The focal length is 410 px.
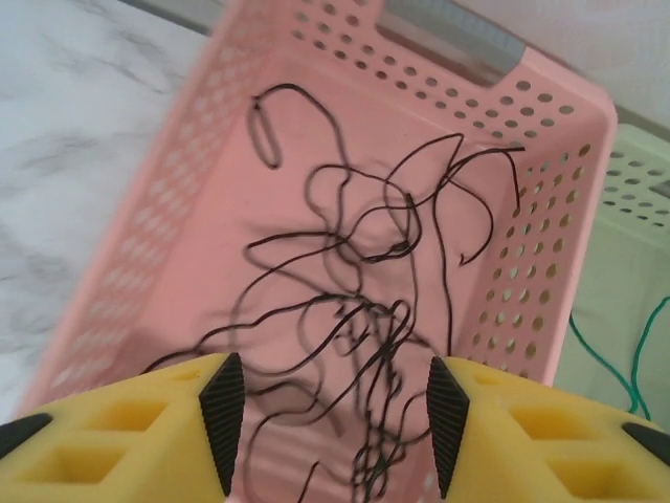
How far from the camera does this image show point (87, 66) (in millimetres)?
253

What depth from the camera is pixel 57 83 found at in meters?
0.248

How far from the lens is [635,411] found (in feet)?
0.974

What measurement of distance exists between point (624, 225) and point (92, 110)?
1.250ft

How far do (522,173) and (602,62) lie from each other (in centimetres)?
7.6

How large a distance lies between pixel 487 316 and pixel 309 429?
130 millimetres

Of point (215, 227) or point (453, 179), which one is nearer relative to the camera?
point (215, 227)

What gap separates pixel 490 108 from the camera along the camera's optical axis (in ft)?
0.832

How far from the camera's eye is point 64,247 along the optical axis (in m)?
0.237

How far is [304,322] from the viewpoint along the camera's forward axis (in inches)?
10.04

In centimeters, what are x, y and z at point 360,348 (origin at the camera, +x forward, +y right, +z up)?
(25.9, 1.7, -6.2)

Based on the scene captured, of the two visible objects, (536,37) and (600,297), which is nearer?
(536,37)

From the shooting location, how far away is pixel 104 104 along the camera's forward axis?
0.252 metres

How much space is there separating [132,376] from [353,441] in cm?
13.7

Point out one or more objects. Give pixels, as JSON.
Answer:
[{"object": "black cables", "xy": [366, 271]}, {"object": "green cable", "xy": [607, 364]}]

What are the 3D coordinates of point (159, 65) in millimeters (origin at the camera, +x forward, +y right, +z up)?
(262, -112, 119)

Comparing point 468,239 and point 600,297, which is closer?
point 468,239

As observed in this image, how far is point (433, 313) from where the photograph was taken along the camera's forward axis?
0.271m
